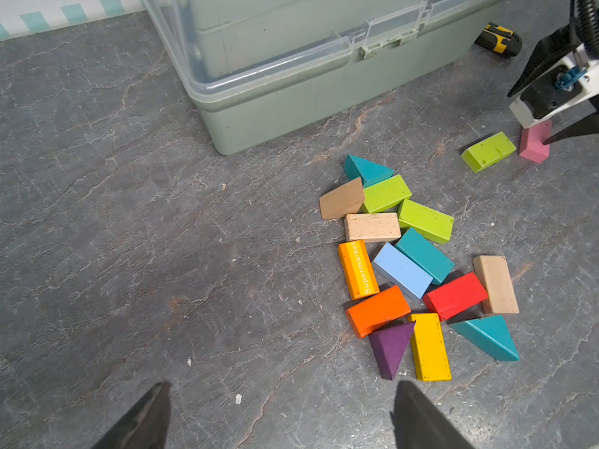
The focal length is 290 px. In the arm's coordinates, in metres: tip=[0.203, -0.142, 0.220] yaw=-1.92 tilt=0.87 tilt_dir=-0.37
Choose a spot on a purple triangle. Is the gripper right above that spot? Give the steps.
Purple triangle: at (389, 340)
Spot straight below the gripper: (277, 383)
Offset right in the picture ≈ 0.106 m
Offset up in the picture ≈ 0.036 m
Picture right, in the arm's axes = (cos(yaw), sin(yaw)) = (cos(-1.92), sin(-1.92)) = (-0.342, -0.940)
Picture up, in the arm's axes = (-sin(yaw), cos(yaw)) = (0.940, -0.342)
Move = offset right · picture right + offset up · picture up = 0.106 · (-0.342, -0.940) + 0.036 · (0.940, -0.342) = (-0.002, -0.112) m
Goal = tip + move = (0.203, -0.142) + (-0.002, -0.112) = (0.201, -0.254) m
Distance to move = √((-0.002)² + (-0.112)²) = 0.112 m
Lined up (within 0.02 m)? 0.112 ≥ 0.02, so no
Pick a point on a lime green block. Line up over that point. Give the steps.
Lime green block: at (494, 149)
Spot straight below the gripper: (277, 383)
Offset right in the picture ≈ 0.280 m
Offset up in the picture ≈ 0.255 m
Picture right, in the arm's axes = (cos(yaw), sin(yaw)) = (cos(-1.92), sin(-1.92)) = (-0.342, -0.940)
Picture up, in the arm's axes = (-sin(yaw), cos(yaw)) = (0.940, -0.342)
Move = offset right · picture right + offset up · picture up = 0.280 · (-0.342, -0.940) + 0.255 · (0.940, -0.342) = (0.144, -0.350) m
Goal = tip + move = (0.203, -0.142) + (0.144, -0.350) = (0.347, -0.492) m
Distance to move = √(0.144² + (-0.350)²) = 0.378 m
Lined up already (within 0.02 m)? 0.378 ≥ 0.02, so no
